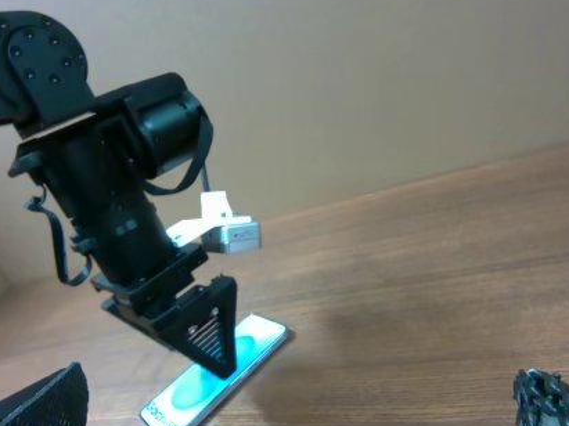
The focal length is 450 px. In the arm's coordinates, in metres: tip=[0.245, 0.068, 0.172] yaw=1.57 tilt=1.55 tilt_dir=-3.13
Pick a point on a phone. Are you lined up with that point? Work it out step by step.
Phone: at (180, 407)
Spot straight below the gripper: below the image
Error right in the image ≈ -0.193 m
Error up in the image ≈ 0.211 m
Image right, in the arm's axes = (cos(yaw), sin(yaw)) = (cos(1.57), sin(1.57)) = (0.001, 1.000)
Image up, in the arm's axes = (-sin(yaw), cos(yaw)) = (-1.000, 0.001)
Move = error right * image right + error up * image up = -0.193 * (0.001, 1.000) + 0.211 * (-1.000, 0.001) = (-0.211, -0.193) m
Goal = tip + move = (0.245, 0.068) + (-0.211, -0.193) = (0.034, -0.125) m
Length of the move = sqrt((-0.211)^2 + (-0.193)^2) = 0.286 m
Lined up (within 0.02 m)? 0.286 >= 0.02, so no
